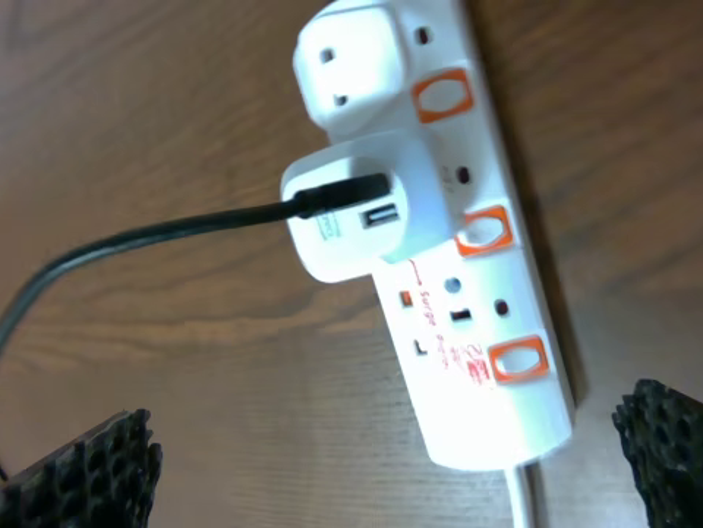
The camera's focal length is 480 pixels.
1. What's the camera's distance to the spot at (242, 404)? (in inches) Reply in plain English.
From where the picture was taken, the spot at (242, 404) is about 12.3 inches away.
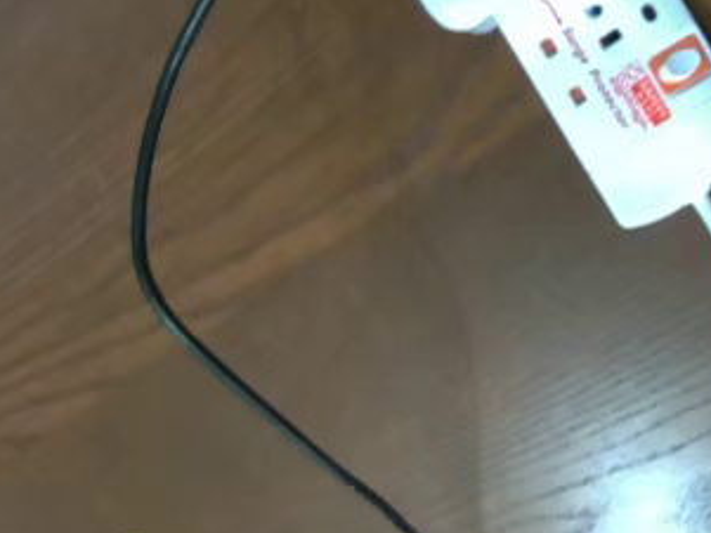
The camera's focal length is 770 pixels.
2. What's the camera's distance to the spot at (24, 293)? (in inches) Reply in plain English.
From where the picture was taken, the spot at (24, 293) is about 19.1 inches away.
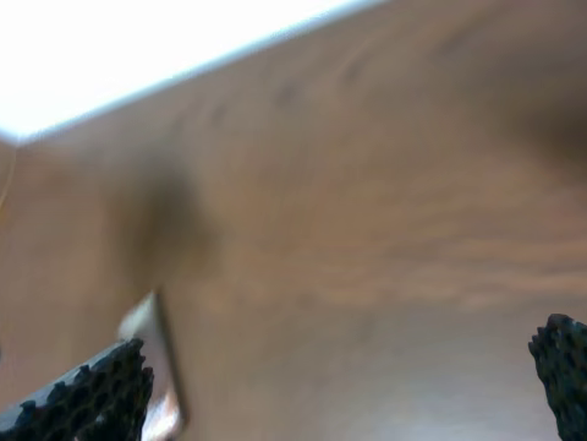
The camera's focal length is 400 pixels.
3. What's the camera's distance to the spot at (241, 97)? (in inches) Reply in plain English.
From where the picture was taken, the spot at (241, 97) is about 20.7 inches away.
